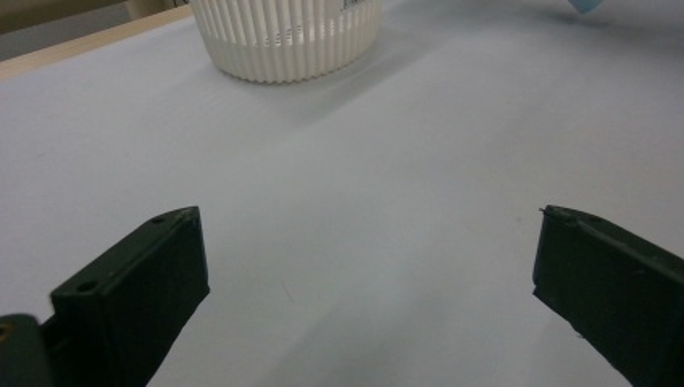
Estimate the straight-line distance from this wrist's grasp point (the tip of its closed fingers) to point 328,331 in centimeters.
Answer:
5.5

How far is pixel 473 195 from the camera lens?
0.184m

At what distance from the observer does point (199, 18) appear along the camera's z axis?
24.5 cm

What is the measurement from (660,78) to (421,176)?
0.746 feet

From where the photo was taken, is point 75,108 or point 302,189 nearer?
point 302,189

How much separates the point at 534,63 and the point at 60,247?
1.124 ft

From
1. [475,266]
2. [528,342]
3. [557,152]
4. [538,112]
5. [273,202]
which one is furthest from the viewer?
[538,112]

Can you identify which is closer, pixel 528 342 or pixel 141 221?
pixel 528 342

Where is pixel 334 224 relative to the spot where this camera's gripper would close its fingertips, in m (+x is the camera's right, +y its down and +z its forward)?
(-0.014, 0.009, 0.060)

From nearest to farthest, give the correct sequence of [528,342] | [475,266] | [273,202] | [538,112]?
[528,342]
[475,266]
[273,202]
[538,112]

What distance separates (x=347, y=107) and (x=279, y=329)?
0.516ft

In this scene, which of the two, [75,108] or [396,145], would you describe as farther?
[75,108]

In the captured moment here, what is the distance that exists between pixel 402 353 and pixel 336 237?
5.9cm

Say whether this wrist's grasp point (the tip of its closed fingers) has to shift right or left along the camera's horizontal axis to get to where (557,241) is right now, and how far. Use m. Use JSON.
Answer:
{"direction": "right", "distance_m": 0.040}

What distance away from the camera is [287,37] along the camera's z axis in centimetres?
23.3

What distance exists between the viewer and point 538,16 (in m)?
0.355

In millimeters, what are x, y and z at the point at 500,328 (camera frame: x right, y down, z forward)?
(63, 53, 136)

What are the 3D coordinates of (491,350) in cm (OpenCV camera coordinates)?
(5.6, 5.9, 13.0)

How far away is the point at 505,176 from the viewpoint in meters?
0.194

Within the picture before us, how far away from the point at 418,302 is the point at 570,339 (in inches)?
2.28

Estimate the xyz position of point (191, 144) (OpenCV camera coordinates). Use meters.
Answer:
(-0.093, -0.030, 0.216)

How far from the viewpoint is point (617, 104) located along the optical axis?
24.3 cm

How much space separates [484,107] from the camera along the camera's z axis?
0.241 meters

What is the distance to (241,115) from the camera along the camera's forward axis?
0.778ft

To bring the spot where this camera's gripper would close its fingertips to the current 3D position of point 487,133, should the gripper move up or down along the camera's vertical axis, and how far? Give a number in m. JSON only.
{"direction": "up", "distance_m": 0.045}

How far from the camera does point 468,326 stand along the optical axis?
0.447 feet
